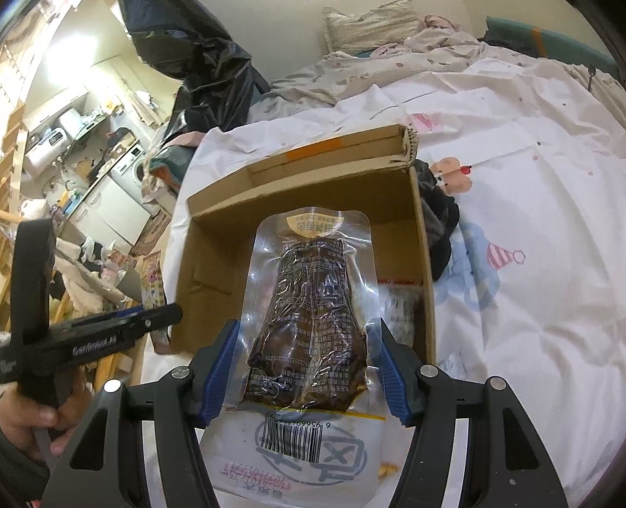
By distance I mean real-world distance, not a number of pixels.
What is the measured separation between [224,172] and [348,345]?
581mm

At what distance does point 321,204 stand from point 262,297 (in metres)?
0.181

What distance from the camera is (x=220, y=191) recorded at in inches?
14.53

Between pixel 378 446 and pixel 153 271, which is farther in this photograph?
pixel 153 271

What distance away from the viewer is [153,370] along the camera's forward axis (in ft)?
1.202

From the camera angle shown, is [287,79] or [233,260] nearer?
[233,260]

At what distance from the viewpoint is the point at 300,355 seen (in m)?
0.090

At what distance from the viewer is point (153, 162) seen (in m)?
0.500

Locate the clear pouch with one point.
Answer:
(311, 310)

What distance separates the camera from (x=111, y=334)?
0.108m

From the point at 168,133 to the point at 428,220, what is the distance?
3.028 feet

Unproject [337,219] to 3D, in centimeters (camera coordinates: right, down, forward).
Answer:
(1.3, -1.9, 13.7)

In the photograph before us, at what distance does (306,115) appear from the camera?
0.742 meters

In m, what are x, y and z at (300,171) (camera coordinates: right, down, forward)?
(-0.021, -0.142, 0.412)

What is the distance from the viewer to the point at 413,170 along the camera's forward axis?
19.7 cm

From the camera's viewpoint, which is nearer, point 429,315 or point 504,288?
point 429,315

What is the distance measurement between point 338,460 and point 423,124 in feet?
1.748

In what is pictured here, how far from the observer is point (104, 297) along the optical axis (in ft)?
3.665
